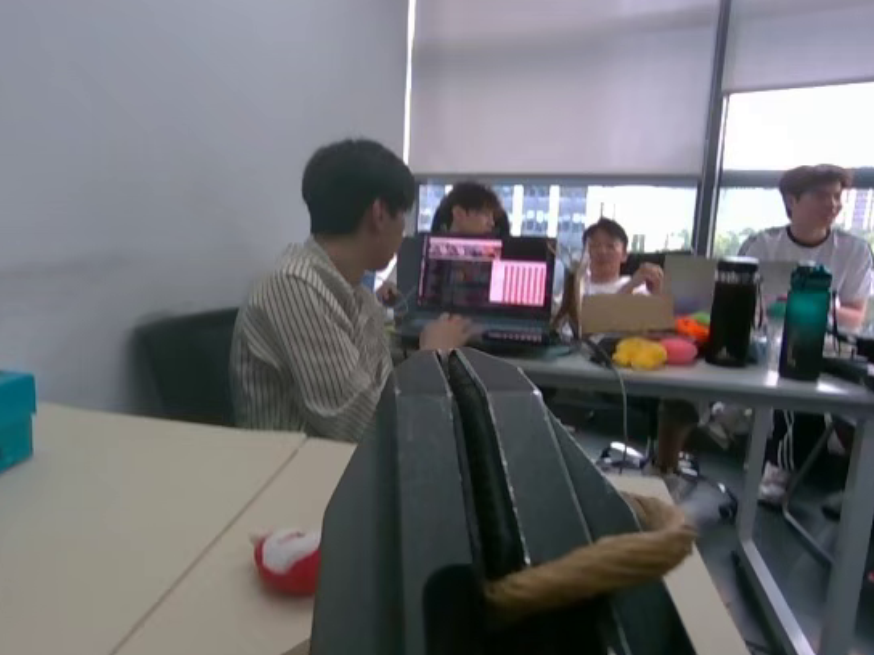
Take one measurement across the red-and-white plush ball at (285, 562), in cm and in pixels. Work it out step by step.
Physical size ≈ 4.2 cm
Opposite edges: (285, 530), (285, 593)
Size in pixels = 593 − 530 = 63 px
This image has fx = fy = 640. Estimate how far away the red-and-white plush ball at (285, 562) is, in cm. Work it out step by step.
Depth = focal length × physical size ÷ size in pixels = 640 × 4.2 ÷ 63 = 42.7 cm
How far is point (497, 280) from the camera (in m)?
1.454
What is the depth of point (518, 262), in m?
1.429
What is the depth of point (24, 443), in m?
0.651
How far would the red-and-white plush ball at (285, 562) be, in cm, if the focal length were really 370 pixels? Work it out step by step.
Depth = focal length × physical size ÷ size in pixels = 370 × 4.2 ÷ 63 = 24.7 cm
